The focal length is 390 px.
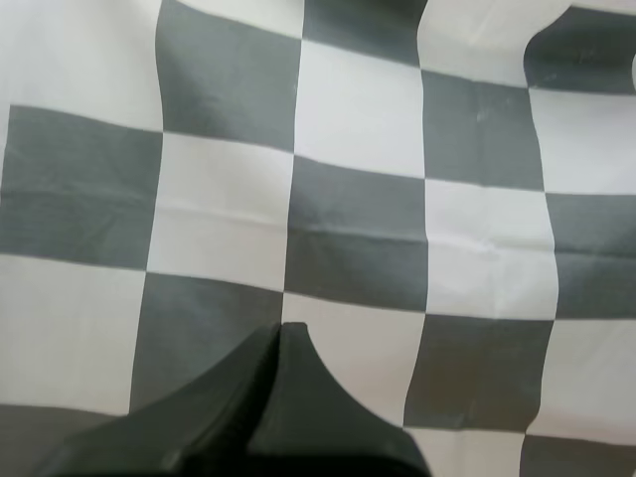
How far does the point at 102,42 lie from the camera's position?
400 millimetres

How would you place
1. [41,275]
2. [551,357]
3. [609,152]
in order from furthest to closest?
[609,152]
[551,357]
[41,275]

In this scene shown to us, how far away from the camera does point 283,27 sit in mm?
450

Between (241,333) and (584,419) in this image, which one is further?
(584,419)

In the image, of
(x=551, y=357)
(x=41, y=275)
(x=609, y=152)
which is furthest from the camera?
(x=609, y=152)

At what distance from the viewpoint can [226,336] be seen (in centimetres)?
42.3

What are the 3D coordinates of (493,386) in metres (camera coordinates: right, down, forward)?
(0.193, 0.171, 0.441)

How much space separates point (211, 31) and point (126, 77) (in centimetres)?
10.3

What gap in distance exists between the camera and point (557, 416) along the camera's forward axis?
0.455m

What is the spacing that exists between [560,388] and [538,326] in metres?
0.087

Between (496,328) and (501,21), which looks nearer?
(496,328)

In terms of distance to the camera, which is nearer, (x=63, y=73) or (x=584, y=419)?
(x=63, y=73)

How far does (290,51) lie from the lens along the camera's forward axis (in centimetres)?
44.4

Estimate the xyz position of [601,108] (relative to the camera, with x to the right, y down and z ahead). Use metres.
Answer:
(0.368, -0.172, 0.509)

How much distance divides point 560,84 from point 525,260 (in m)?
0.263

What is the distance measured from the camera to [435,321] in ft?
1.362

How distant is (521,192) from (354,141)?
0.686ft

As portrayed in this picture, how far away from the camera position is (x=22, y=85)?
0.392 meters

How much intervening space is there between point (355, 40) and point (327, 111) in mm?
112

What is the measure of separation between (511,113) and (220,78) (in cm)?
36.1

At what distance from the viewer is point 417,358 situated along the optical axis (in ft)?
1.402

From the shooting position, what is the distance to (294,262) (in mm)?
413

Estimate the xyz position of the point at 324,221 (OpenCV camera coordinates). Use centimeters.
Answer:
(-0.1, -1.7, 40.7)
